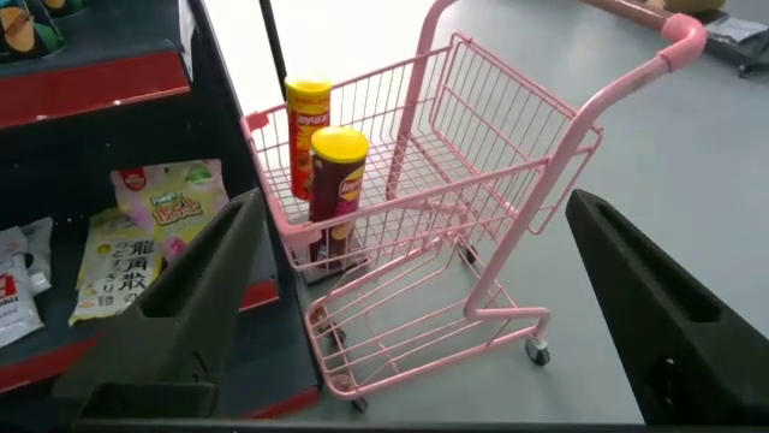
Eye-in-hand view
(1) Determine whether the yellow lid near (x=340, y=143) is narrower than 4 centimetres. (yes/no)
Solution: No.
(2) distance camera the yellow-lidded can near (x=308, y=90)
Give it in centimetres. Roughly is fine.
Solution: I'd estimate 58 centimetres.
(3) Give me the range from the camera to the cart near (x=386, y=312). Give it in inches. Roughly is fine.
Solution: 49 inches from the camera.
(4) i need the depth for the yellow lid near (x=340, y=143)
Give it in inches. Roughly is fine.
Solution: I'd estimate 19 inches.
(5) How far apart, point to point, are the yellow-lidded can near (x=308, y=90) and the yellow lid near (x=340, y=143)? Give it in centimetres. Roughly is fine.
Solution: Around 15 centimetres.
